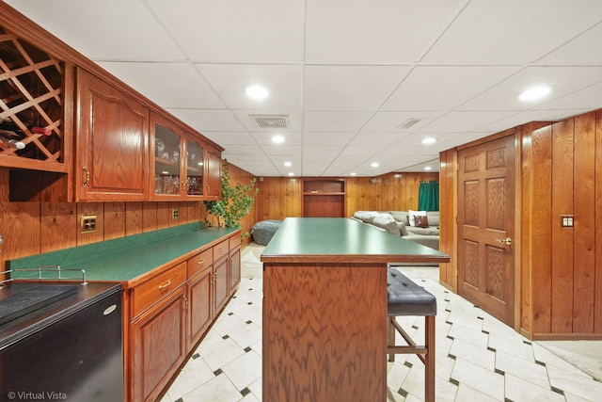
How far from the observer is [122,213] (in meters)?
1.85

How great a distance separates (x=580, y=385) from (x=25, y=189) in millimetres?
4039

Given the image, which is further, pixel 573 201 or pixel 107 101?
pixel 573 201

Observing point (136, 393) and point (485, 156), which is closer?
point (136, 393)

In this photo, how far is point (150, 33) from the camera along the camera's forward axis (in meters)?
1.03

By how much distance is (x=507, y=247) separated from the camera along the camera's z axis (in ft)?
7.98

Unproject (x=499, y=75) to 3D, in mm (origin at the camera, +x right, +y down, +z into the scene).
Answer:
(1283, -807, 1349)

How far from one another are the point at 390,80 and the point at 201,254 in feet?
6.90

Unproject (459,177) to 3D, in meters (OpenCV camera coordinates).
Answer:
(2.38, -0.35, 3.13)

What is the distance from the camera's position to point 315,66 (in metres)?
1.25

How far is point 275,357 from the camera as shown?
118cm

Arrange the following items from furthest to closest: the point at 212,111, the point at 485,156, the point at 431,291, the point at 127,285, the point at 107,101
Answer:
the point at 431,291 > the point at 485,156 > the point at 212,111 > the point at 107,101 > the point at 127,285

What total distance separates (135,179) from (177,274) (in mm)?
814

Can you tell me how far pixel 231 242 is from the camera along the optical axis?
2.83 meters

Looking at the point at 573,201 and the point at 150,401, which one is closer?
the point at 150,401

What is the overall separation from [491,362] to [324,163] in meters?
3.83

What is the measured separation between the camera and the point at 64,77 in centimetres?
115

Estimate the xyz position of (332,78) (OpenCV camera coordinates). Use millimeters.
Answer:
(208, -805, 1378)

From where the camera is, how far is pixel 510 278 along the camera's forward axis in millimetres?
2393

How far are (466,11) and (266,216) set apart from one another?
6.98m

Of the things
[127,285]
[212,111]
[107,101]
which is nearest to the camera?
[127,285]

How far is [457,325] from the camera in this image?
2.40 meters

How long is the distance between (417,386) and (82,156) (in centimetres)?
278
